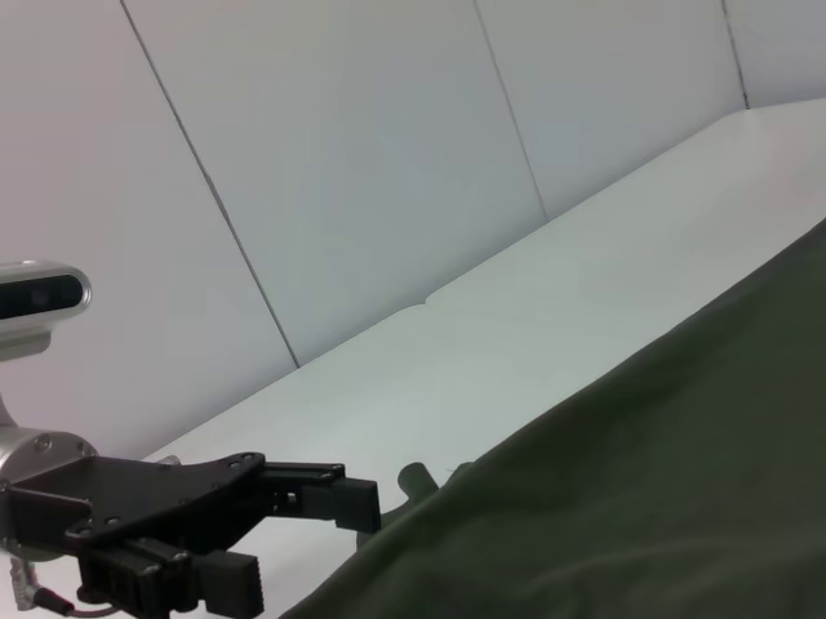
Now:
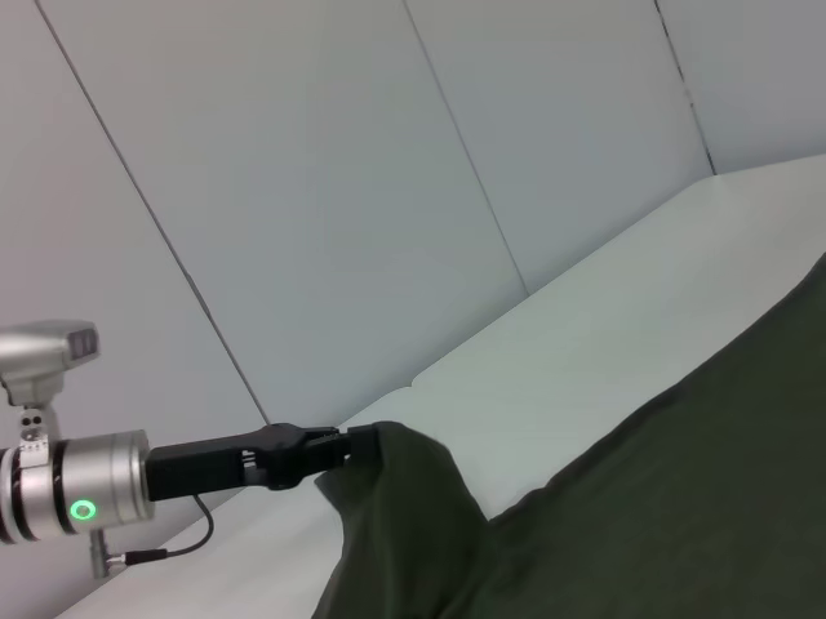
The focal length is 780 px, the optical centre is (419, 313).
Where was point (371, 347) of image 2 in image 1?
[387, 263]
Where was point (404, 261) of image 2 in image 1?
[425, 178]
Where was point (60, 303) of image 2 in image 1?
[80, 197]
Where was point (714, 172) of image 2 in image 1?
[747, 105]
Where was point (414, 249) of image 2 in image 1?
[436, 167]
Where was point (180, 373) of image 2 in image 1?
[197, 275]
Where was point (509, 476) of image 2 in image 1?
[518, 391]
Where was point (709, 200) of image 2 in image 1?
[740, 134]
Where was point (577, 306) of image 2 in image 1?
[597, 233]
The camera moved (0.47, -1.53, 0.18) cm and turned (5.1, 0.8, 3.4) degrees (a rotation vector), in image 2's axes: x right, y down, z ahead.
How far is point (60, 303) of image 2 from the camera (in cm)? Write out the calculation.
Same point in image 1: (80, 197)
Lens distortion: small
Without the rotation = (80, 197) rotated by (-5.1, -0.8, -3.4) degrees = (66, 287)
Shift in y = 287 - 303 = -16 px
Pixels from centre = 287 - 313 = -26 px
Depth = (focal length × move down - pixels from centre × move ahead) / shift = (780 × (-1.53) - (-26) × 0.18) / (-16) = (-1193.4 - (-4.68)) / (-16) = -1188.72 / (-16) = 74.3 cm
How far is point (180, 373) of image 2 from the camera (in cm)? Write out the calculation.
Same point in image 1: (197, 275)
Lens distortion: small
Without the rotation = (197, 275) rotated by (-5.1, -0.8, -3.4) degrees = (185, 358)
Shift in y = 358 - 373 = -15 px
Pixels from centre = 358 - 313 = 45 px
Depth = (focal length × move down - pixels from centre × move ahead) / shift = (780 × (-1.53) - 45 × 0.18) / (-15) = (-1193.4 - 8.1) / (-15) = -1201.5 / (-15) = 80.1 cm
